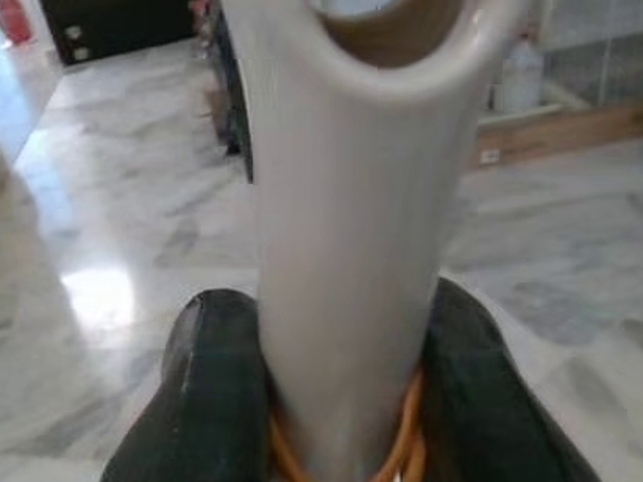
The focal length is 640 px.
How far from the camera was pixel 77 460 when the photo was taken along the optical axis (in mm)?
1051

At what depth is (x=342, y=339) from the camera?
0.07 meters

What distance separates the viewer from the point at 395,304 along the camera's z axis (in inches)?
2.71

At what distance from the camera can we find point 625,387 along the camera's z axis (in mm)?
1046

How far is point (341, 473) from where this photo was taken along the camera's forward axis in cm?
7.9

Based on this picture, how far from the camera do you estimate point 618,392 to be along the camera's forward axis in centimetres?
104.1

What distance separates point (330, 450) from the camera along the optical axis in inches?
3.02

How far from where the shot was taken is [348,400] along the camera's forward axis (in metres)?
0.07

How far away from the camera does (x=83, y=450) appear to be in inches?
42.13
